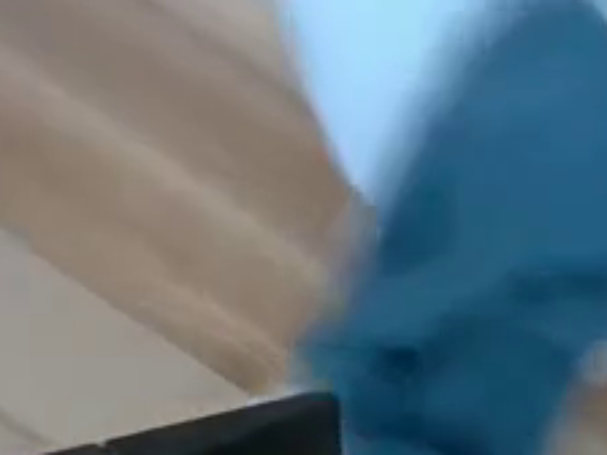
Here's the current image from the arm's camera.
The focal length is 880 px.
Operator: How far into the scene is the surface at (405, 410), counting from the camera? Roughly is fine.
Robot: About 8 in
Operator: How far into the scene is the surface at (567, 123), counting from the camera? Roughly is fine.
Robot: About 7 in
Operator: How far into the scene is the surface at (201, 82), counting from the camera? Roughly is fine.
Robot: About 10 in
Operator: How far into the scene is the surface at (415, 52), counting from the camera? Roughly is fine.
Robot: About 9 in
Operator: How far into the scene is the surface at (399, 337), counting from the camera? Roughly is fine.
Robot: About 8 in
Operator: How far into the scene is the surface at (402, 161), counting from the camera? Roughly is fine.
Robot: About 8 in
